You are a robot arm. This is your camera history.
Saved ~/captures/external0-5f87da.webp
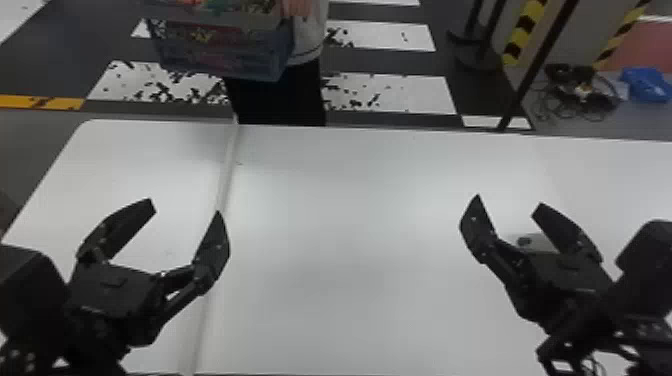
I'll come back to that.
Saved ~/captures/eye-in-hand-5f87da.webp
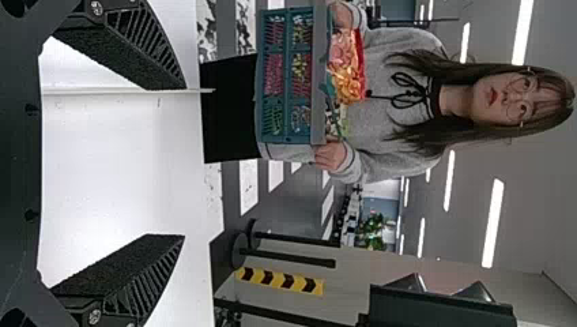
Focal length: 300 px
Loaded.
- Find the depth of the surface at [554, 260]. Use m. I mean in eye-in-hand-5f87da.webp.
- 2.53 meters.
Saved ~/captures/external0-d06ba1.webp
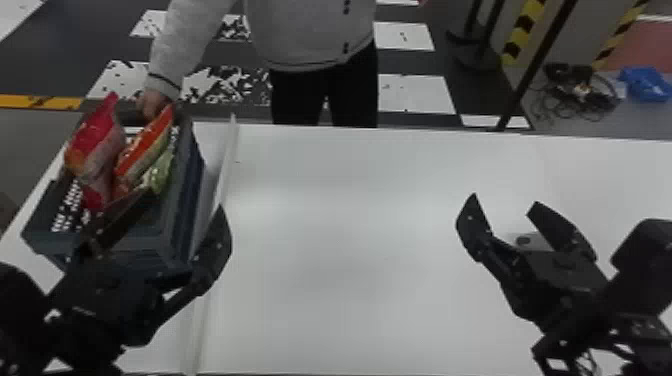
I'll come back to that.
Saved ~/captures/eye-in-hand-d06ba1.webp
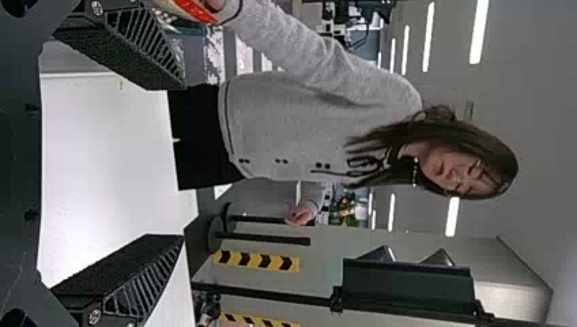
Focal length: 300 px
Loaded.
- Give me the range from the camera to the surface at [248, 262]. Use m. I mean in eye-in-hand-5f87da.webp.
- 2.77 meters.
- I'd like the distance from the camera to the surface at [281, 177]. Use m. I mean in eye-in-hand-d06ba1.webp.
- 0.98 meters.
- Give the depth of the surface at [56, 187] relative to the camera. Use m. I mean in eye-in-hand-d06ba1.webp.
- 0.42 meters.
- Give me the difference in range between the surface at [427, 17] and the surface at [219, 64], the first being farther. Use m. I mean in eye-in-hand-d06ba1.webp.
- 3.02 meters.
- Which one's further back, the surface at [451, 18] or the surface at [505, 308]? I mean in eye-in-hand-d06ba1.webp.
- The surface at [451, 18].
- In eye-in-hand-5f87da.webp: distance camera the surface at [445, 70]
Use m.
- 0.76 meters.
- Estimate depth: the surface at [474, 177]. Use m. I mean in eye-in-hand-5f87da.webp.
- 4.60 meters.
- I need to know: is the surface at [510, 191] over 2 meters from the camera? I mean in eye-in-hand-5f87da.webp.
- Yes.
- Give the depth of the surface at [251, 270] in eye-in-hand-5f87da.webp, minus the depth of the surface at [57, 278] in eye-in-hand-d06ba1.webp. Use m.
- 2.25 meters.
